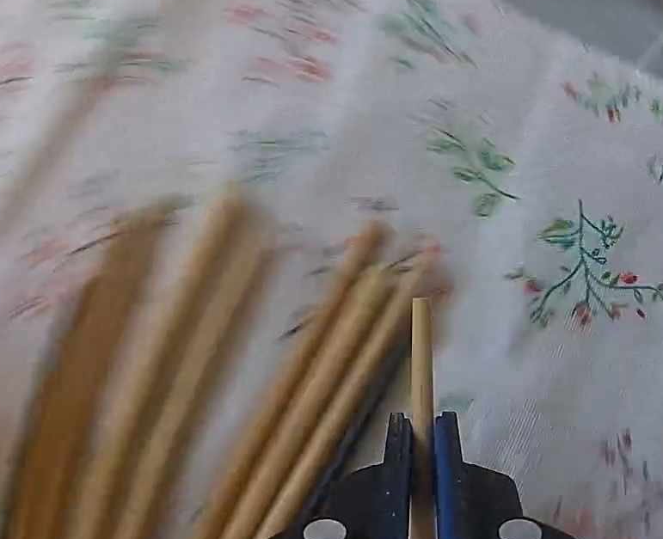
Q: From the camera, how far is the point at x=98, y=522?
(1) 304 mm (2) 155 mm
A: (2)
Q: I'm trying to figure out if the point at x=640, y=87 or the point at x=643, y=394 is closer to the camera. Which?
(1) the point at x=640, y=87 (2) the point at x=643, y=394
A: (2)
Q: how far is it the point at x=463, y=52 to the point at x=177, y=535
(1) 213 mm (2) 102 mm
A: (1)
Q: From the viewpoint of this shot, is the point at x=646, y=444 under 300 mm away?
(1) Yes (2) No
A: (1)
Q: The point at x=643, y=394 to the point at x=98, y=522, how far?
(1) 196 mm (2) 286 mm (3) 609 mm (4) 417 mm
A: (1)
